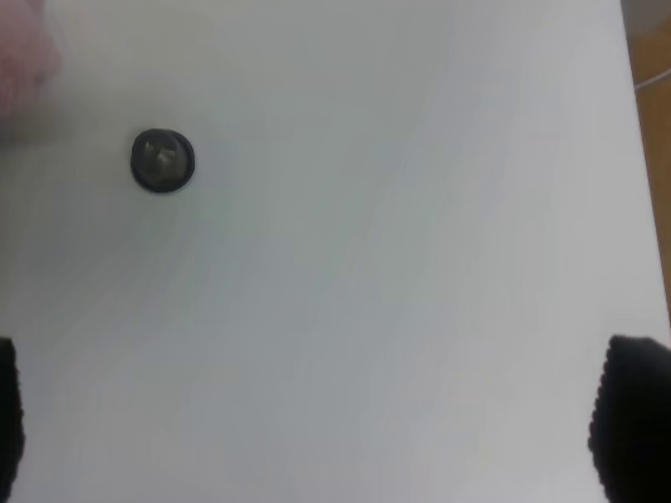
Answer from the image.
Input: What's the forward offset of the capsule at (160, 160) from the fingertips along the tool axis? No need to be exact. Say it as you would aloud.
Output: twenty-eight centimetres
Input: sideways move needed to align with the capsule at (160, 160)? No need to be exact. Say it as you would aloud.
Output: six centimetres to the left
